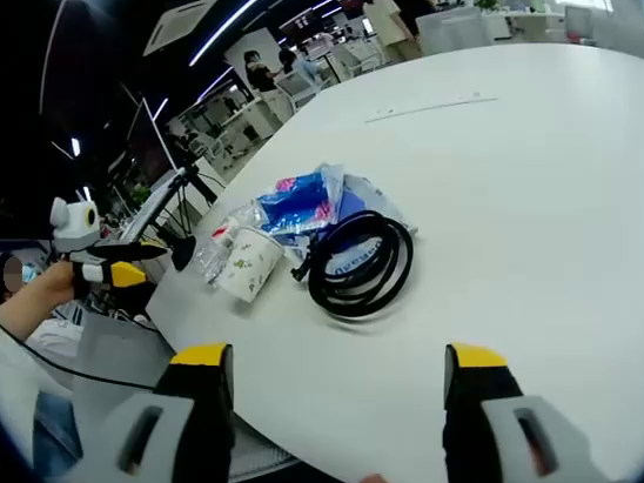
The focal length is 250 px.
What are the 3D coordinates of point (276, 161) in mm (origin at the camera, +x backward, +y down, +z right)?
(-625, -211, -121)

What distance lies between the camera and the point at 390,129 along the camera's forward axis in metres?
0.424

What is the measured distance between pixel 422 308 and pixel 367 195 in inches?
6.41

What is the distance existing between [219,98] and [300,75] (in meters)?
3.081

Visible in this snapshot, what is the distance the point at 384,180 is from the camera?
32.8cm

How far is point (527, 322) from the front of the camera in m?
0.128

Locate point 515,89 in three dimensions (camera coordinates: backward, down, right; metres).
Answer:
(-0.305, -0.301, 0.380)

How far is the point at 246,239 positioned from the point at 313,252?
0.288ft

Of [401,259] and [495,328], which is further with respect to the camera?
[401,259]

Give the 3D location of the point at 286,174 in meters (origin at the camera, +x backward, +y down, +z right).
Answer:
(-0.527, -0.147, -0.079)

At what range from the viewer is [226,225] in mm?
376

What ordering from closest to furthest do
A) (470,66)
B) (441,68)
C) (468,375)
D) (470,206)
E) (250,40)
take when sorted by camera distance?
(468,375)
(470,206)
(470,66)
(441,68)
(250,40)

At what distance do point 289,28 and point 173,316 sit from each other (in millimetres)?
3916

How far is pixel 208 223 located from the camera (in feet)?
1.975

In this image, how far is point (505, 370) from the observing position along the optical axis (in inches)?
2.62

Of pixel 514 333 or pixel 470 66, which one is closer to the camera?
pixel 514 333

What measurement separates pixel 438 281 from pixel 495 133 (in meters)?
0.252

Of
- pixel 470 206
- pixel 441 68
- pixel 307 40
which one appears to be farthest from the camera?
pixel 307 40

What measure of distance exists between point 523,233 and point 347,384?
0.672 feet

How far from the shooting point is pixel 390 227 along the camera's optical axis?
0.225 meters

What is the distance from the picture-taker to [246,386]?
0.223m

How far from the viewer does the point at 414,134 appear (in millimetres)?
369
